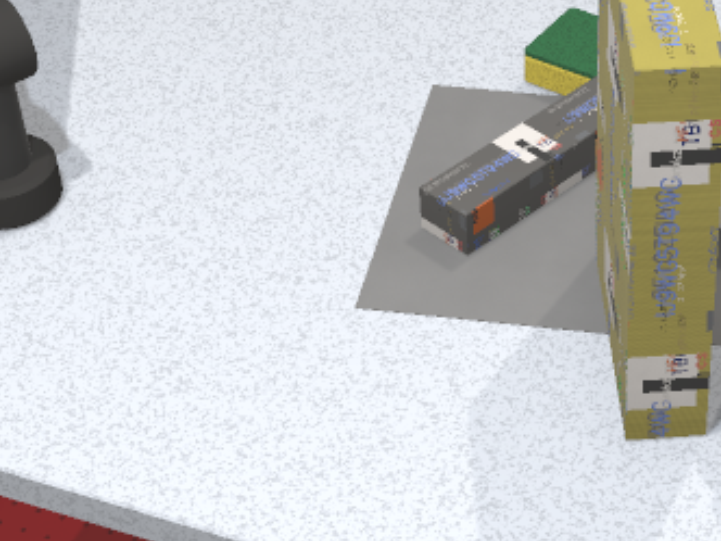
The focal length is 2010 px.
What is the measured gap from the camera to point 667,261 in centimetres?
119.4

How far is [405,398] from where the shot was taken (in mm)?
1338

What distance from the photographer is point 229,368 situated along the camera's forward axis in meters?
1.374

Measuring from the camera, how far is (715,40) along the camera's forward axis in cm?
112.0

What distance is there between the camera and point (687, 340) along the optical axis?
1.235 metres

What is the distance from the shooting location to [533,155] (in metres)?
1.467
